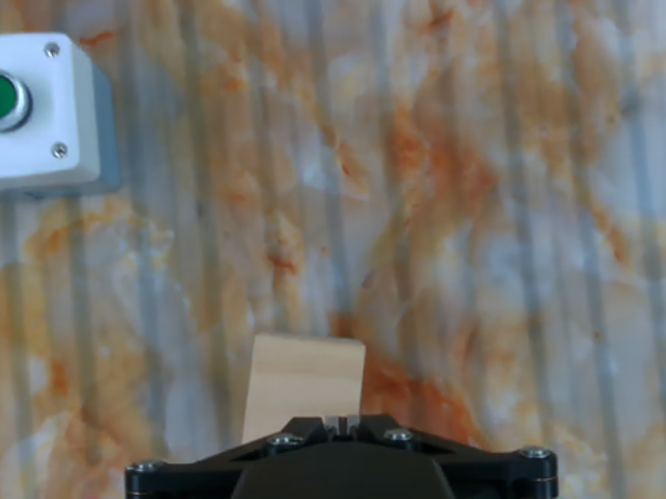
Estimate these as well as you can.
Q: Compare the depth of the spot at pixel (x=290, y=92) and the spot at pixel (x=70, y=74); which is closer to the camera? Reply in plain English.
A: The spot at pixel (x=70, y=74) is closer.
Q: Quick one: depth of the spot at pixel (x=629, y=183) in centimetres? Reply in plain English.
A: That's 43.0 cm.
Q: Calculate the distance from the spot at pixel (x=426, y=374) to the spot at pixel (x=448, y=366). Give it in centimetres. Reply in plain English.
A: They're about 1.5 cm apart.
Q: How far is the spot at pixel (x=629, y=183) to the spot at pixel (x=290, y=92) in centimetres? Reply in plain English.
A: Around 22.7 cm, point to point.
